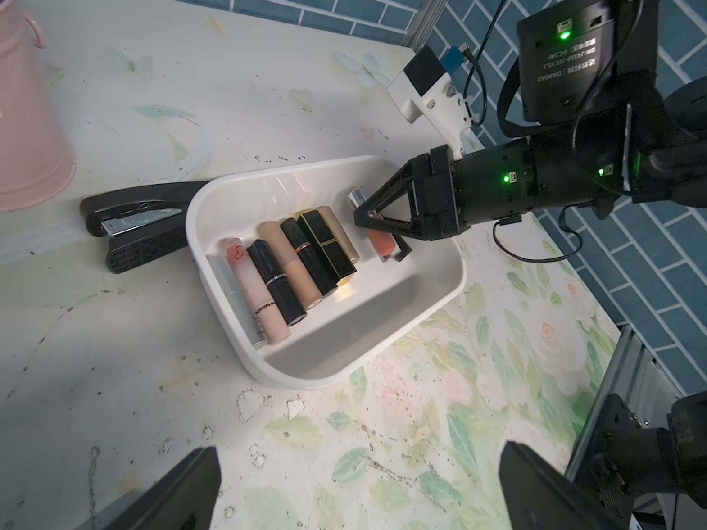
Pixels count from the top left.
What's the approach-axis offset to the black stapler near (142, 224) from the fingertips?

It's 6.0 inches.

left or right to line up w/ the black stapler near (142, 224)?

That's left.

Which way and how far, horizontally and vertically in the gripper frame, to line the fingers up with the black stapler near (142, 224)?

Move the gripper 6.2 inches left and 0.8 inches up.

